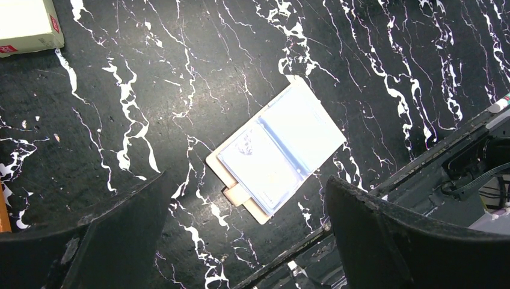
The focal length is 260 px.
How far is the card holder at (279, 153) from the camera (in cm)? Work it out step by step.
Actual span ≈ 16.6 cm
Edge pixels: (227, 198), (325, 109)
Apparent span = √((325 − 227)² + (198 − 109)²) = 132 px
Distance from the camera = focal length × actual span / apparent span = 260 × 16.6 / 132 = 32.7 cm
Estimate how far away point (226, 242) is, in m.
0.296
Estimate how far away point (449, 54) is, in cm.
42.4
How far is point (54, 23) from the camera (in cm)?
23.3
